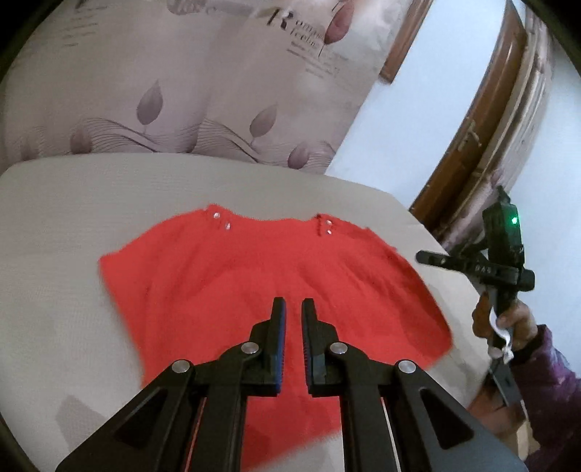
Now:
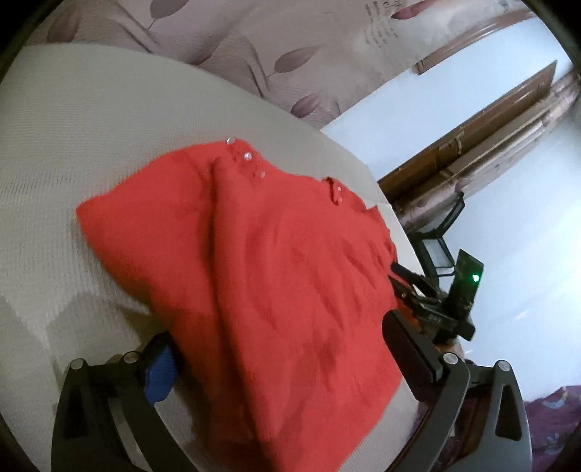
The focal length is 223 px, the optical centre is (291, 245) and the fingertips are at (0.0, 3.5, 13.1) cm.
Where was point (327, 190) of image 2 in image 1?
[314, 226]
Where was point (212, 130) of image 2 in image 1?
[196, 203]
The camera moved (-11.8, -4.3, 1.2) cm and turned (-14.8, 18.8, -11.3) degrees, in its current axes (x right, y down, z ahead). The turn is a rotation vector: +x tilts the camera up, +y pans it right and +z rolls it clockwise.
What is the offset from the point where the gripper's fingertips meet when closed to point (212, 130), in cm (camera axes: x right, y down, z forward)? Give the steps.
Same point in image 1: (196, 203)
Lens distortion: large, but it has little effect on this depth
With the camera's turn undone = (196, 203) rotated by (14.8, -18.8, 11.3) degrees = (94, 85)
Parallax in x = 94 - 212 = -118 px
Pixels from centre = 94 - 291 = -197 px
Depth = (focal length * move right - pixels from centre * move ahead) / parallax = (223 * (-11.8) - (-197) * 1.2) / (-118) = (-2631.4 - (-236.4)) / (-118) = -2395 / (-118) = 20.3 cm
Right of the camera: about -8.3 cm
Down from the camera: about -12.1 cm
Offset = (right, down, depth) - fingertips = (-8.3, -12.1, 20.3) - (0.0, 3.5, 13.1) = (-8.3, -15.6, 7.2) cm
Between the fingers? no
